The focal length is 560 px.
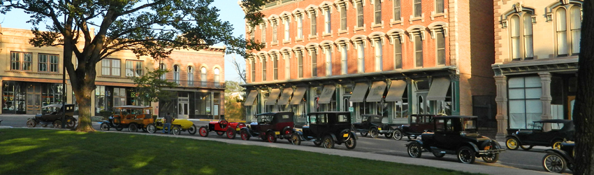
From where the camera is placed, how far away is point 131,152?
15.0m

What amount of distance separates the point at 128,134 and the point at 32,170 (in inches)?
573

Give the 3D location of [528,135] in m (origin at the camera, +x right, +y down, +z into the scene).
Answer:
(10.44, 2.16, 25.27)

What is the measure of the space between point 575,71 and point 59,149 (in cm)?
2709

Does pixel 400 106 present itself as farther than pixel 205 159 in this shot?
Yes

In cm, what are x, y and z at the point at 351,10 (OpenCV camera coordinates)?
(455, -643, 4709)

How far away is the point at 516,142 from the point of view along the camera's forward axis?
25688 mm

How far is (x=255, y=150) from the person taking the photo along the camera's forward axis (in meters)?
18.4

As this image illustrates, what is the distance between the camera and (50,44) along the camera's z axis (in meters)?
28.4

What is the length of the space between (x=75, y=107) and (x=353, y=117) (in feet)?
112

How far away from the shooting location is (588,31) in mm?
9117

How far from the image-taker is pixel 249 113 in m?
58.9

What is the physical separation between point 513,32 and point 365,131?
35.6 feet

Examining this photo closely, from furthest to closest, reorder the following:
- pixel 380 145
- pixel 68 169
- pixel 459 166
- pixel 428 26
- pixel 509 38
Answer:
pixel 428 26
pixel 509 38
pixel 380 145
pixel 459 166
pixel 68 169

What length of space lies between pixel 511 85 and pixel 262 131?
16.1 m

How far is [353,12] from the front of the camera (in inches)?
1844

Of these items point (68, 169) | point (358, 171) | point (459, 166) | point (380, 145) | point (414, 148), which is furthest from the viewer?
point (380, 145)

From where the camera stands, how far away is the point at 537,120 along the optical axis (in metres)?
32.8

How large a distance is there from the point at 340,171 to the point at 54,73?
5634 cm

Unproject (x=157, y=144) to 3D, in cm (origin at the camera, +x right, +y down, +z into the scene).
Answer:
(-446, 182, 1794)

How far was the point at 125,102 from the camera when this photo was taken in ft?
223

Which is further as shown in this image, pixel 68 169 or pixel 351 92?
pixel 351 92
